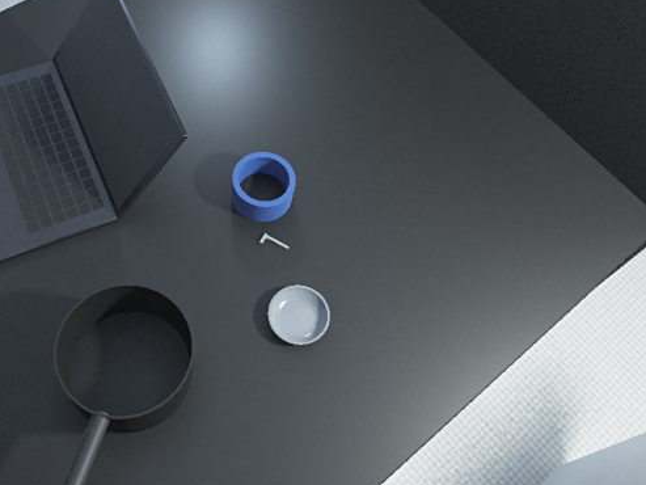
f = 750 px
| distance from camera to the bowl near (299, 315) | 1.065 m |
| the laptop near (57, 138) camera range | 1.115 m |
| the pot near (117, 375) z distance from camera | 0.989 m |
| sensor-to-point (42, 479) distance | 0.926 m |
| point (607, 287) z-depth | 2.262 m |
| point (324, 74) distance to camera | 1.261 m |
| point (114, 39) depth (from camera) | 1.058 m |
